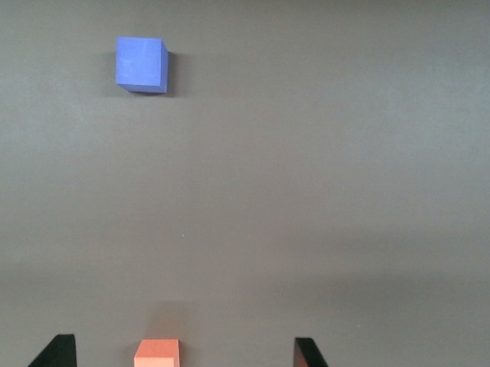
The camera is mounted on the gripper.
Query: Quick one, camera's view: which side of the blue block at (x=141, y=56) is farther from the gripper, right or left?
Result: Left
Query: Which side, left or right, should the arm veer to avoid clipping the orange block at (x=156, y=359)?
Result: Right
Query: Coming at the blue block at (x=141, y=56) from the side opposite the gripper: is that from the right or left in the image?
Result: Left
